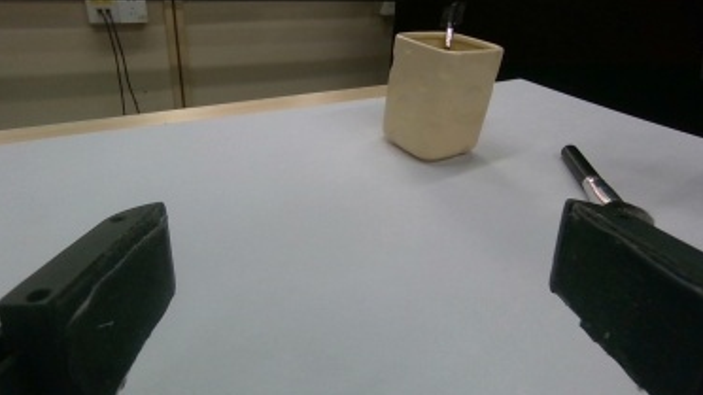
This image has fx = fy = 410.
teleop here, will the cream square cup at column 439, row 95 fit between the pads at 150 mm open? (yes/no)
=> Yes
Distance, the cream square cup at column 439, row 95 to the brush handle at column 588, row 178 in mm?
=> 158 mm
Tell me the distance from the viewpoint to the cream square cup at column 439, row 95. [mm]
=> 368 mm
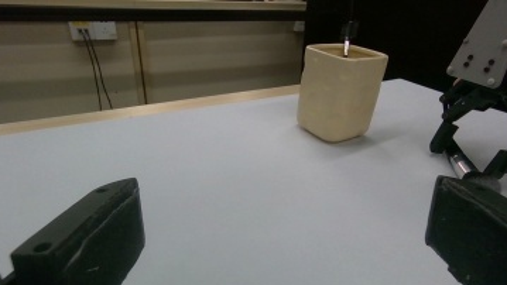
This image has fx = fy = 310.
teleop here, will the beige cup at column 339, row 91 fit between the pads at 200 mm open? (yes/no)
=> Yes
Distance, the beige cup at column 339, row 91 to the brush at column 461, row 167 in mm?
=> 162 mm
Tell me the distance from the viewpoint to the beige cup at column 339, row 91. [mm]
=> 358 mm
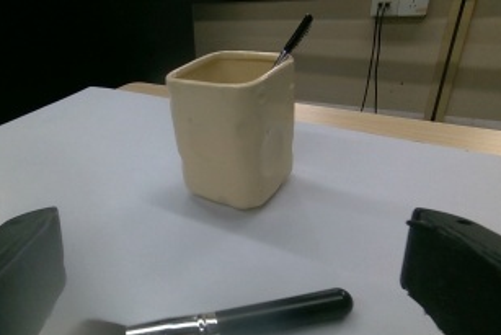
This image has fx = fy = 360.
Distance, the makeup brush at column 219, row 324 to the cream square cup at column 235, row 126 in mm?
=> 130 mm
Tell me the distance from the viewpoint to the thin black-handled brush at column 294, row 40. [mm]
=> 263 mm
